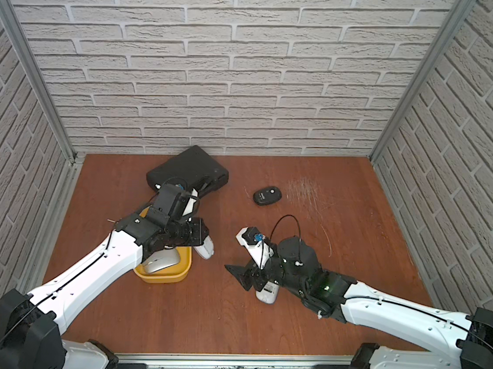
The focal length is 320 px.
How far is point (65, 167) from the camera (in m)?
1.249
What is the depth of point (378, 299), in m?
0.543
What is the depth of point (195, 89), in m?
1.046
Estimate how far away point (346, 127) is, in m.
1.164
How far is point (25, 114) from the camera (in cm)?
97.0
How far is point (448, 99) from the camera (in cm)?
89.0
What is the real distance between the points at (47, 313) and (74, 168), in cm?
88.2
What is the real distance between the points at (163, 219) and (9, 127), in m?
0.583
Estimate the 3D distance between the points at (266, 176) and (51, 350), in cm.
90.3
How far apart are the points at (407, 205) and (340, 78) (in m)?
0.482
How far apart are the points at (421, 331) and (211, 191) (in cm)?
71.9
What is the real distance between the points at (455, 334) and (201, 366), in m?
0.549
